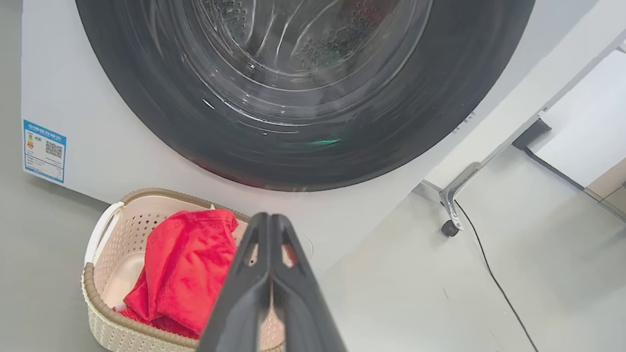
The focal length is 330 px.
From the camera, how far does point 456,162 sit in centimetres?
127.8

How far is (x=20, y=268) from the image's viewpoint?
383 mm

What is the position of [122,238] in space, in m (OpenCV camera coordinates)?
(-0.273, 0.090, 0.441)

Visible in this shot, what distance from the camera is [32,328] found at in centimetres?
35.8

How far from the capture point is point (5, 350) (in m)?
0.326

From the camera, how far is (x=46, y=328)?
0.369 meters

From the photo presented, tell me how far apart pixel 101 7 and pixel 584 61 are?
1.268 meters

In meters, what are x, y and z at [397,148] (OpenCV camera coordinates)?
(0.109, -0.035, 0.451)

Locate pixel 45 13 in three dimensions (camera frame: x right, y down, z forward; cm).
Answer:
(-33.7, -20.9, 37.4)

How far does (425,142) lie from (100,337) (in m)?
0.487

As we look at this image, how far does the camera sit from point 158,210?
482 mm

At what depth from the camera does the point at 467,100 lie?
0.420 metres

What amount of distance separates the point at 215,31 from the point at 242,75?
0.063 meters

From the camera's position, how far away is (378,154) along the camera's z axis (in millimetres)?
456

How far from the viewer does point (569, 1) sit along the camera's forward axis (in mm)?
387
